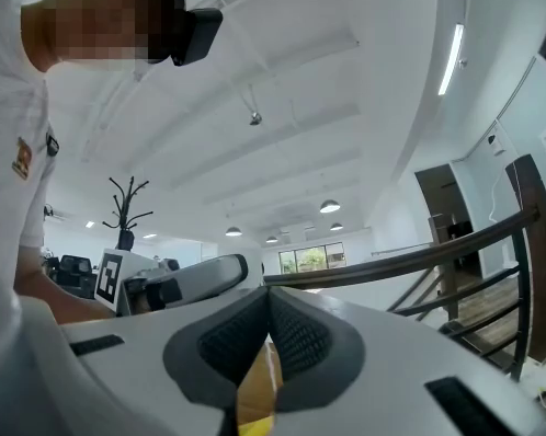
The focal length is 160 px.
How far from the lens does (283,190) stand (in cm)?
612.5

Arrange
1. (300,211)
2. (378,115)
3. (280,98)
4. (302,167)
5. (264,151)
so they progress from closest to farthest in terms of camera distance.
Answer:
(378,115), (280,98), (264,151), (302,167), (300,211)

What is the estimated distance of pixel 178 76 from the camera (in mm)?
1954

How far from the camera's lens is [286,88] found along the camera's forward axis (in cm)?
255.7

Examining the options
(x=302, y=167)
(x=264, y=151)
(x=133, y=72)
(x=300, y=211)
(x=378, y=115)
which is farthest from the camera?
(x=300, y=211)

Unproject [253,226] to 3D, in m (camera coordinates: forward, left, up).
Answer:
(8.437, 0.980, -0.430)

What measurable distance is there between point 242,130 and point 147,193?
4372 millimetres

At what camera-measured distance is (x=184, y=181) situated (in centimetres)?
497.4

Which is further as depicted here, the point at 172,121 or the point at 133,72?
the point at 172,121

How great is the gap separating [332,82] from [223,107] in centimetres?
221.5

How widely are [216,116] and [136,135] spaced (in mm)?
2044

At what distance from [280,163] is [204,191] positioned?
117.90 inches

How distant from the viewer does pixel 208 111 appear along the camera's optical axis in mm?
2792

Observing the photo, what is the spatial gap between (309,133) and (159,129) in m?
3.583

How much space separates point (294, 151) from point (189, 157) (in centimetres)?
296.0

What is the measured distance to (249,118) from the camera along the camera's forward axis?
3.180 meters

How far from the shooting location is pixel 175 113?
2.687 metres

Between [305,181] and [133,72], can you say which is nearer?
[133,72]

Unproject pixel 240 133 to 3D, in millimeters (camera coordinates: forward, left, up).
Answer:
(3556, 760, 2006)

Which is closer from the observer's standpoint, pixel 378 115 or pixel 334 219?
pixel 378 115

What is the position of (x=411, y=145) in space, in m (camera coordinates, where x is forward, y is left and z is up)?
(1.810, -1.968, 0.976)

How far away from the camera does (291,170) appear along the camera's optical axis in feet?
17.120

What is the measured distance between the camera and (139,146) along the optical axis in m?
3.240
